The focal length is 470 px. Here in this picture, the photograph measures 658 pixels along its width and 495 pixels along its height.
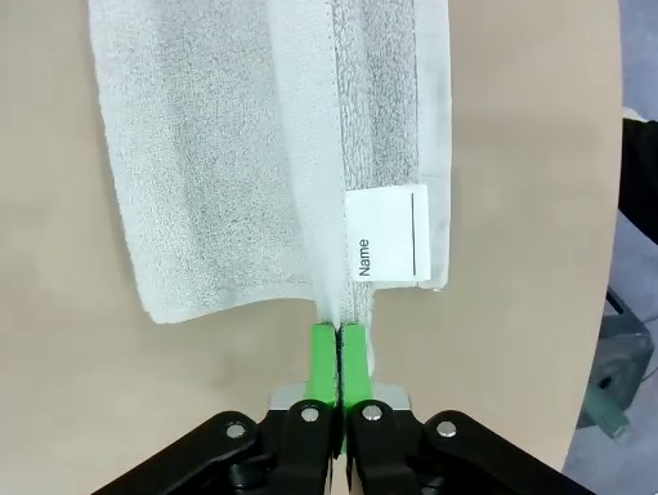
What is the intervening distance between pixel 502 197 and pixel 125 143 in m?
0.193

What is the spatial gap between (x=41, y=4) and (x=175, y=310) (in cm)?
17.2

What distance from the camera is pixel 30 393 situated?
247mm

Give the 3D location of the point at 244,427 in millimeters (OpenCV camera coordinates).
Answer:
(-19, 40, 98)

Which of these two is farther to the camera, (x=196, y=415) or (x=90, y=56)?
(x=196, y=415)

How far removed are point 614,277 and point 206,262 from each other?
1505 millimetres

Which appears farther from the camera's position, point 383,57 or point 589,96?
point 589,96

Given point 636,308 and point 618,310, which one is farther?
point 636,308

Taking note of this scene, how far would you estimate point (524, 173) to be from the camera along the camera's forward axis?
0.233 meters

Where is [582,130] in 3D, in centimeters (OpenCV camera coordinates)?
(14.2, -6.5, 22.9)

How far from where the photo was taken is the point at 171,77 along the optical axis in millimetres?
195

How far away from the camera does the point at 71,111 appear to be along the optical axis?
0.642ft

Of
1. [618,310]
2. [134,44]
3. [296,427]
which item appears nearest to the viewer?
[296,427]

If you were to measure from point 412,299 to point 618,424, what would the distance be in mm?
848

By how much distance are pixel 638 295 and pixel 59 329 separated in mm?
1698

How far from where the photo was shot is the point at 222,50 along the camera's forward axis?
0.194m

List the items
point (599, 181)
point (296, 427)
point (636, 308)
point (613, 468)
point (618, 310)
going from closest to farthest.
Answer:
point (296, 427)
point (599, 181)
point (618, 310)
point (636, 308)
point (613, 468)

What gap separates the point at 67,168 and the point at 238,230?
9.3 centimetres

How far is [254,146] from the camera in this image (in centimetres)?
21.2

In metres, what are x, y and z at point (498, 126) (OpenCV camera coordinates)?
(0.087, -0.061, 0.223)

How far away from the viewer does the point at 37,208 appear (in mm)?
210

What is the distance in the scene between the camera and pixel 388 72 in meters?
0.202

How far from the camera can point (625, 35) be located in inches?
42.21
